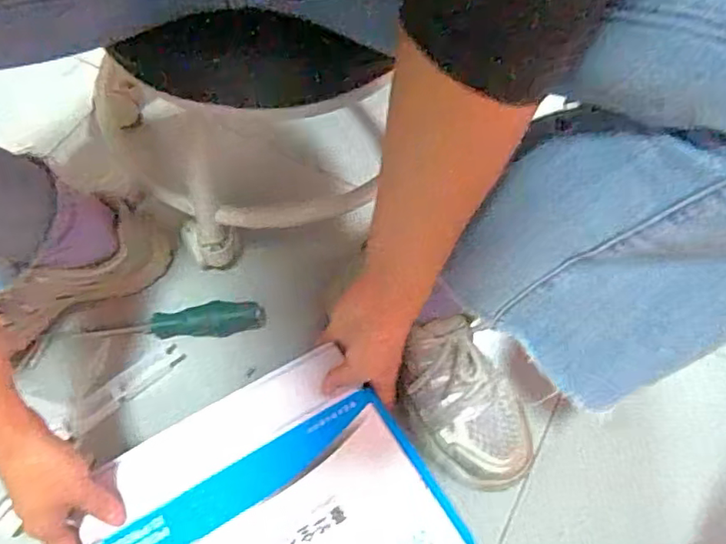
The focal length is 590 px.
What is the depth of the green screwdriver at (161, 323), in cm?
56.5
